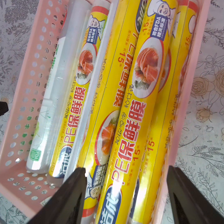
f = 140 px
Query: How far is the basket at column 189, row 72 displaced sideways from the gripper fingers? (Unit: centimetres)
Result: right: 6.3 centimetres
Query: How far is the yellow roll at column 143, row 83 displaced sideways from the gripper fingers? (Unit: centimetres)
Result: right: 2.1 centimetres
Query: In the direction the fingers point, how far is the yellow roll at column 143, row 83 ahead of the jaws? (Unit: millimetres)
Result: 93 millimetres
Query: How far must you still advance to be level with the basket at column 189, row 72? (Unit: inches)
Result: 2.9 inches
